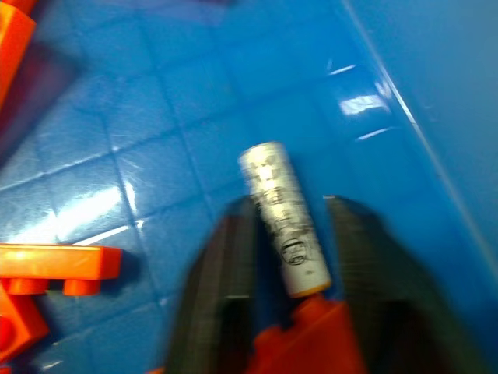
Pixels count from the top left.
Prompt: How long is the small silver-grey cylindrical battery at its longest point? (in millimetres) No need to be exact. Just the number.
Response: 51

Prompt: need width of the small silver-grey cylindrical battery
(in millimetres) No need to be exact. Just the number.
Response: 14

